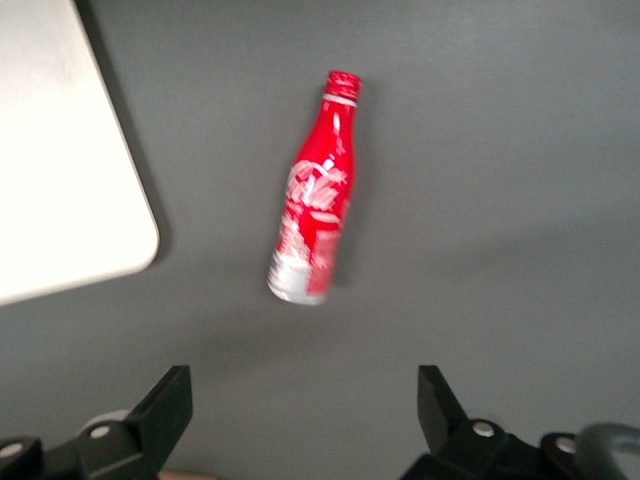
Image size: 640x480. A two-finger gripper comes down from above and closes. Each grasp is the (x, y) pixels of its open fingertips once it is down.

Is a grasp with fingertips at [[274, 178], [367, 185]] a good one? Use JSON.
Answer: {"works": true}

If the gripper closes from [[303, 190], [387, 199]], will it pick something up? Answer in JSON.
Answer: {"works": false, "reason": "finger_hits_object"}

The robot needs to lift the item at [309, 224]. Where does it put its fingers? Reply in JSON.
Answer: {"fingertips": [[277, 180], [360, 198]]}

